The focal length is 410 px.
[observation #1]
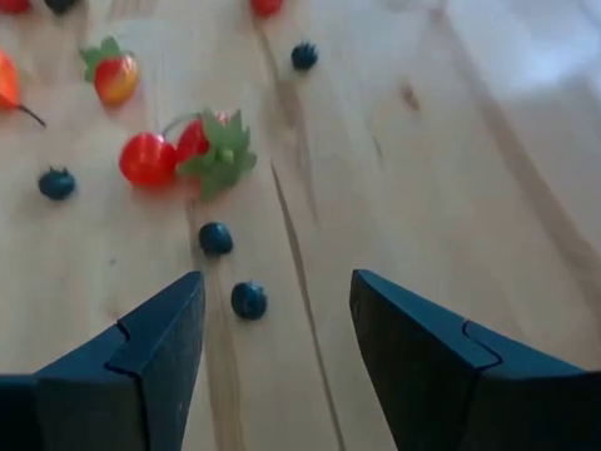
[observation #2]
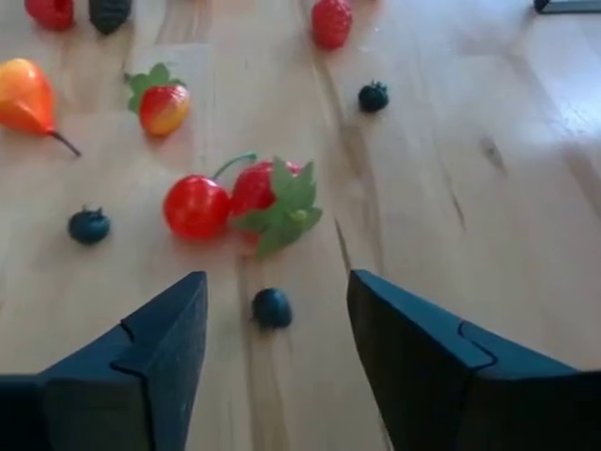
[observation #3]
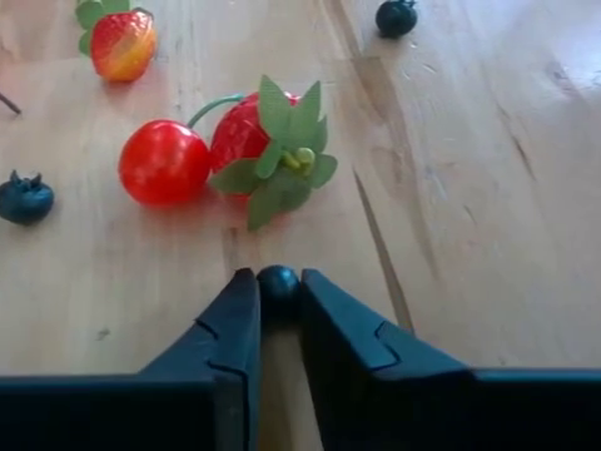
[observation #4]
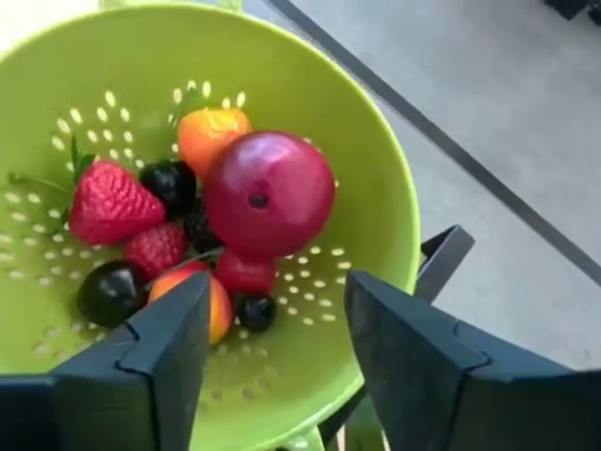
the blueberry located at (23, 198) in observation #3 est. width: 1.4 cm
